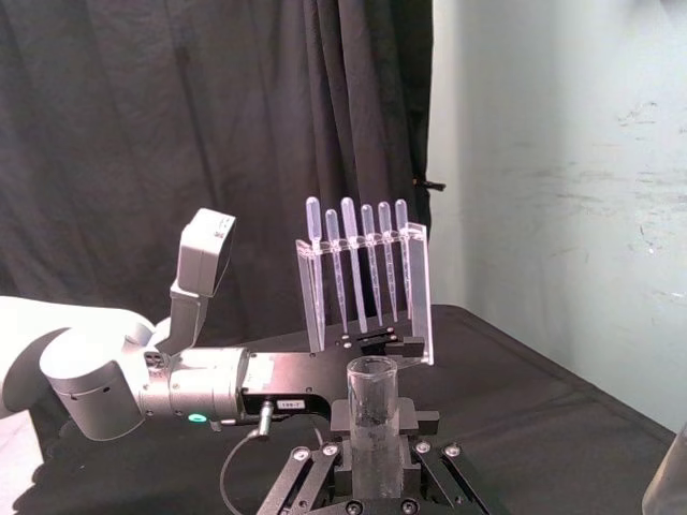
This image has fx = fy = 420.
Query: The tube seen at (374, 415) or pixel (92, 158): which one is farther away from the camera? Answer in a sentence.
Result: Of the tube seen at (374, 415) and pixel (92, 158), the more distant from the viewpoint is pixel (92, 158).
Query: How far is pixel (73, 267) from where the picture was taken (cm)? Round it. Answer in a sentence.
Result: The estimated depth of pixel (73, 267) from the camera is 115 centimetres.
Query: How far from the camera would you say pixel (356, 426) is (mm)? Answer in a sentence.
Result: Looking through the camera, pixel (356, 426) is about 144 millimetres away.
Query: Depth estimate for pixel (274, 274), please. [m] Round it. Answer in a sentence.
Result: Pixel (274, 274) appears at a camera distance of 1.25 metres.
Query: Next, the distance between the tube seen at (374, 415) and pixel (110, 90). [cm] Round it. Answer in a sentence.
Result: Measured in 3D, the distance from the tube seen at (374, 415) to pixel (110, 90) is 121 centimetres.
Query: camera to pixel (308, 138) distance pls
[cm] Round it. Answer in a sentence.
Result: In camera coordinates, pixel (308, 138) has a depth of 110 centimetres.
